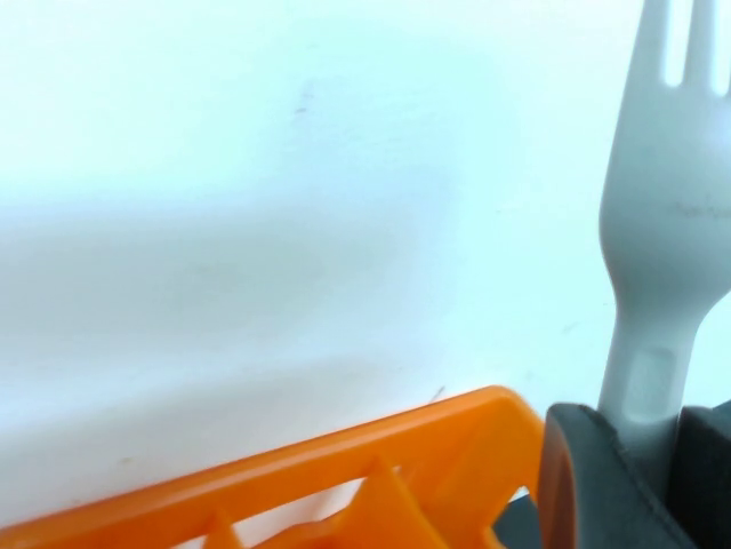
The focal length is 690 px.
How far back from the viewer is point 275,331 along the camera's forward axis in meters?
0.20

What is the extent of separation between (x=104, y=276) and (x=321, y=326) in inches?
2.82

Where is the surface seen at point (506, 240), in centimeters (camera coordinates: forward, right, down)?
(22.9, 4.8, -1.5)

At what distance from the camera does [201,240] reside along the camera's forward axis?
162 millimetres

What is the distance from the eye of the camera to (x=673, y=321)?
0.10 meters

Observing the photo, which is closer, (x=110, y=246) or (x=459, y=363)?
(x=110, y=246)

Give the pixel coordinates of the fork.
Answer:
[674, 229]

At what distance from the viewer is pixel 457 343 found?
259 millimetres

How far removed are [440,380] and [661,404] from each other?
0.552 feet

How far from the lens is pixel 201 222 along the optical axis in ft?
0.52

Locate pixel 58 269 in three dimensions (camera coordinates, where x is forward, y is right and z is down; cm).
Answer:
(14.7, -6.4, -0.3)

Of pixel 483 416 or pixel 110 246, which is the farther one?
pixel 483 416

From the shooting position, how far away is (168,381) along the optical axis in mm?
188

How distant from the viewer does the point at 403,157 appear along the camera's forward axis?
17.8cm

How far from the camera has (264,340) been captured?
0.648ft

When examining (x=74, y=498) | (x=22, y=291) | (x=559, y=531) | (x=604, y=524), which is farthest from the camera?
(x=74, y=498)

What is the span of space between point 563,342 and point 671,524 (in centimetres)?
23.4

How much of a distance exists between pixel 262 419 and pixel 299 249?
2.77 inches
